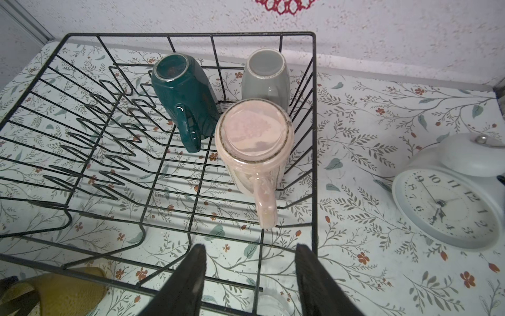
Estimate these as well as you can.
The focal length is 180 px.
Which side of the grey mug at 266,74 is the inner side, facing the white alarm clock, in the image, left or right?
right
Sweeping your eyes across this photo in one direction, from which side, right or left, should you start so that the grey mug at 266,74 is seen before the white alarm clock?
left
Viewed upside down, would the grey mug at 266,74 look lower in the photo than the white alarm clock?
yes
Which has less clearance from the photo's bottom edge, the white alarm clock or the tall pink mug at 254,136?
the white alarm clock
